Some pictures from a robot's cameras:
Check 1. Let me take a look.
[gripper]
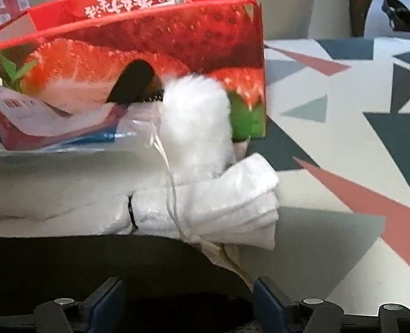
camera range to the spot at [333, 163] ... 12.1 inches
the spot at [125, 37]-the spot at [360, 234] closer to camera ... the spot at [360, 234]
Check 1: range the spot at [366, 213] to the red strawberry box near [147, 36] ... 8.7 inches
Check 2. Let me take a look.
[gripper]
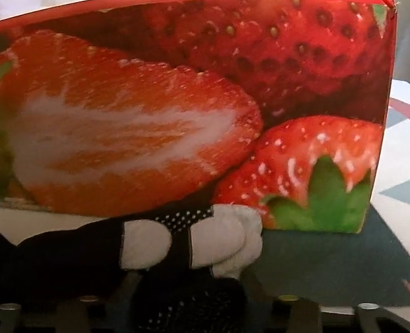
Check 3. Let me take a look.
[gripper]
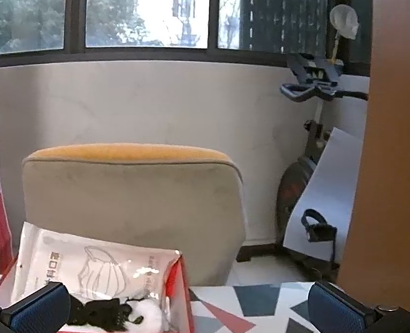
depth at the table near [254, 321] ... 26.8 inches
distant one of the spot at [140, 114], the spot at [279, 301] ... the spot at [140, 114]
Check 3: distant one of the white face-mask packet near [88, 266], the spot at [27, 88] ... the spot at [27, 88]
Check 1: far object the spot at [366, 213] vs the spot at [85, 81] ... the spot at [85, 81]
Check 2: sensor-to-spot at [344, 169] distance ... 7.1 inches
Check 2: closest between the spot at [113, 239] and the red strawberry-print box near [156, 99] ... the spot at [113, 239]
